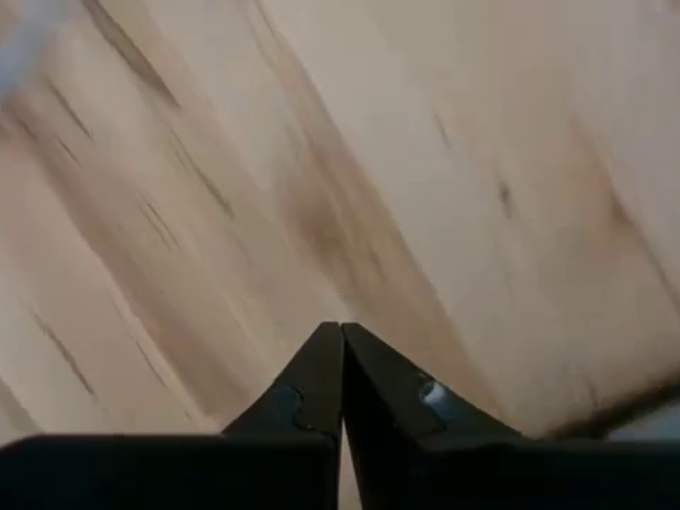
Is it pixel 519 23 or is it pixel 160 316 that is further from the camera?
pixel 160 316

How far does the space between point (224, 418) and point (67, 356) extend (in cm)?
8.7

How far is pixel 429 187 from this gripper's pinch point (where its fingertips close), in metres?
0.115

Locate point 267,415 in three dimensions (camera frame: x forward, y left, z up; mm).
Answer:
(62, 10, -22)

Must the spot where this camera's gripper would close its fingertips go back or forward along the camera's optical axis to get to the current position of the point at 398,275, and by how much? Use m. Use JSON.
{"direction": "forward", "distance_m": 0.104}

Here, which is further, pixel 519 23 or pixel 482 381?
pixel 482 381

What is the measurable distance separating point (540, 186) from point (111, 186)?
19.3 cm

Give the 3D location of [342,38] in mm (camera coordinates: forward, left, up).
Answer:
(196, -1, 91)

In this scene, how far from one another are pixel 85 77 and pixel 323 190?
0.393 ft

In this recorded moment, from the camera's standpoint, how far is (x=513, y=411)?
22.4cm

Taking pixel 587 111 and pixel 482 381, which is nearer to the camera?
pixel 587 111

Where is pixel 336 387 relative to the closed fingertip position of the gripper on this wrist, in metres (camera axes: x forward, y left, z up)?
(-0.037, 0.001, -0.001)

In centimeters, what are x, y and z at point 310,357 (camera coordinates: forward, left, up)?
(8.3, 0.5, -1.9)

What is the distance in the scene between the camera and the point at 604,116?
0.201 m

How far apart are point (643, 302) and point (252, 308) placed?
0.175 meters

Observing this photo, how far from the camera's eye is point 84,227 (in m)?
0.211

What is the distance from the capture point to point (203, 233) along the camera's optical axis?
21.1cm

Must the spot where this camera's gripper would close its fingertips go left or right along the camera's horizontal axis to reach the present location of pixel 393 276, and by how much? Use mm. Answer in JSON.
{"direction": "right", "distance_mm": 23}

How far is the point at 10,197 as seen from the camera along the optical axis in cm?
20.8

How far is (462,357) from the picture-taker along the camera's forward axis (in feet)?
0.721

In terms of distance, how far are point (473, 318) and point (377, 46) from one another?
12.7cm

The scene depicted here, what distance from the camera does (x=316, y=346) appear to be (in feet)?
0.294

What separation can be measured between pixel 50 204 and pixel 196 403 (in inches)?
4.74

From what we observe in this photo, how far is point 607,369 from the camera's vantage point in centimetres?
22.0

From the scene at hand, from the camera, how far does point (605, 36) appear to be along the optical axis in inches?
7.72
